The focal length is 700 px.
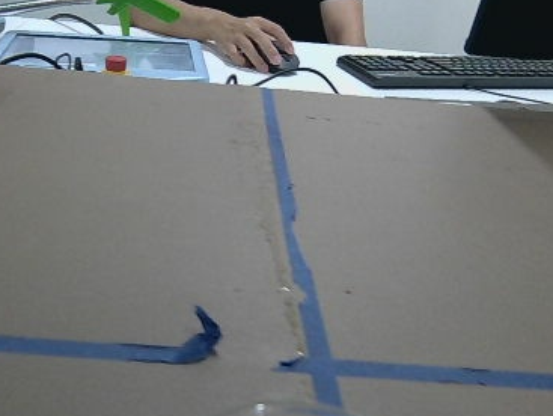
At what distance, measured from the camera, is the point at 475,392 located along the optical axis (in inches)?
11.66

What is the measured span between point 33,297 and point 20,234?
6.0cm

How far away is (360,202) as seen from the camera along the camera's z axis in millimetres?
449

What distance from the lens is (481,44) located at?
28.50 inches

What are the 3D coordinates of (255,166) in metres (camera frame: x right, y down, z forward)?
(-0.015, -0.029, 0.481)

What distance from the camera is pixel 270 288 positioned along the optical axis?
345mm

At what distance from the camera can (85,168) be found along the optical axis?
0.442 m

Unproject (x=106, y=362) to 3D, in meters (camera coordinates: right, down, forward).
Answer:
(-0.069, 0.062, 0.280)

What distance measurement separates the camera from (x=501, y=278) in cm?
38.7

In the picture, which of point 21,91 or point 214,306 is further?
point 21,91

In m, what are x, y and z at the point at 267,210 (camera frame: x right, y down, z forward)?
(-0.006, 0.001, 0.423)

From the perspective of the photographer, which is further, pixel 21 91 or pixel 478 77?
pixel 478 77

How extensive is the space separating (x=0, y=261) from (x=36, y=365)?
0.267 feet

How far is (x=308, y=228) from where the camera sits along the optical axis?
1.337ft

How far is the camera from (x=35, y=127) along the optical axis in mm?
495

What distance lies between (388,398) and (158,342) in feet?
0.315

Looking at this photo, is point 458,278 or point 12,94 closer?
point 458,278

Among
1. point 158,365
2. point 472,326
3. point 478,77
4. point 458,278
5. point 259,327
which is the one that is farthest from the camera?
point 478,77

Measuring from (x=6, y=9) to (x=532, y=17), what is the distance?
0.715m

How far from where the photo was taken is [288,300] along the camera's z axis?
339 millimetres

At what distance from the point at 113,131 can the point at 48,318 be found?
23.3 cm

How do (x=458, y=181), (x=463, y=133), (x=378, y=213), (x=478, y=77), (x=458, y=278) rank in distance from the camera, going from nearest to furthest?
1. (x=458, y=278)
2. (x=378, y=213)
3. (x=458, y=181)
4. (x=463, y=133)
5. (x=478, y=77)

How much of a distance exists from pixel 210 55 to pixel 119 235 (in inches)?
32.31
